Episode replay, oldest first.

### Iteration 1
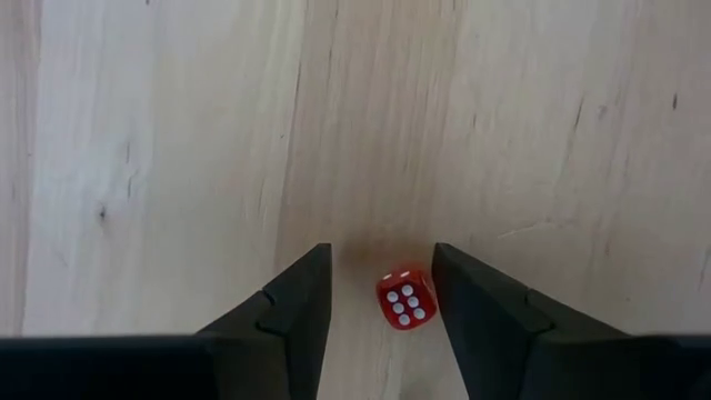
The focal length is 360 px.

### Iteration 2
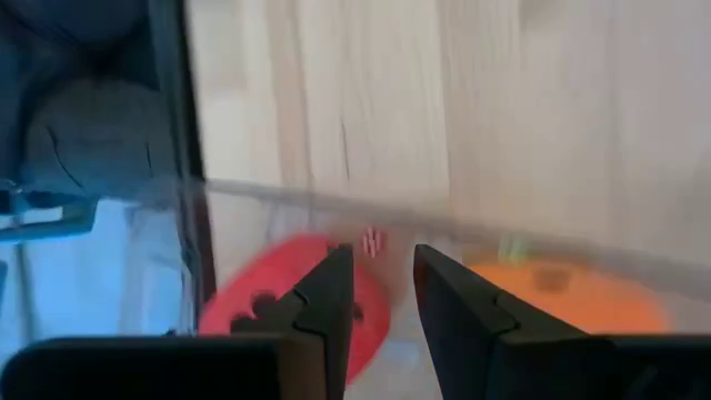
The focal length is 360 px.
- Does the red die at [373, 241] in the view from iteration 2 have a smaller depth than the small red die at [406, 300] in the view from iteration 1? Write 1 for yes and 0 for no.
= 0
